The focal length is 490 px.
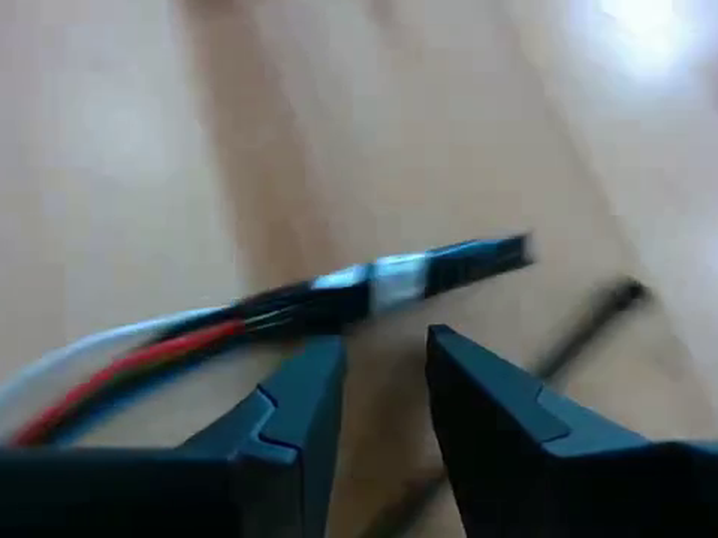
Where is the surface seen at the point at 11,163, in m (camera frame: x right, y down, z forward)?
(-0.079, -0.024, 0.108)

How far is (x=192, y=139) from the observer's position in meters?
0.112

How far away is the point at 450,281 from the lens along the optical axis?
10.2 centimetres

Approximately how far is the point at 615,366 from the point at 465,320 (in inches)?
1.25

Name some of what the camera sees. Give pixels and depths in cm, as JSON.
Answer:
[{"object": "thin dark strip", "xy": [590, 323], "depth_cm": 10.3}]

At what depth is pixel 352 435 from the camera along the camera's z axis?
0.312ft

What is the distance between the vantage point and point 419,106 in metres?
0.116

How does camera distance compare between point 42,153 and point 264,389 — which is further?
point 42,153

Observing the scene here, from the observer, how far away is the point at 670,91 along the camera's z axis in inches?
4.70

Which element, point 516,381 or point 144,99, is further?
point 144,99

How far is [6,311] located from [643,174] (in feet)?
0.469

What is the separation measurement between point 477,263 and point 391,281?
0.019m

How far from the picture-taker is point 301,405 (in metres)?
0.068

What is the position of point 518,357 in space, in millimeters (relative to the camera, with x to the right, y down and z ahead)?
(33, 18, 100)

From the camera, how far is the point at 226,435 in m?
0.060

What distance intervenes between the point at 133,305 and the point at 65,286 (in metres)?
0.016

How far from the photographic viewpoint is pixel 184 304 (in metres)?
0.101
